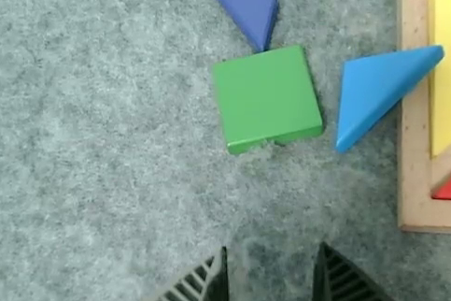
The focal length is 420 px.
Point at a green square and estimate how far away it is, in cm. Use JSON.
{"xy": [267, 101], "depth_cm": 15.4}
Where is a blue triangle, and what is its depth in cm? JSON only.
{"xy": [377, 80], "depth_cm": 14.7}
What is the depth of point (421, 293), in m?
0.145
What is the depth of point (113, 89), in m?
0.172
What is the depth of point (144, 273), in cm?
15.5
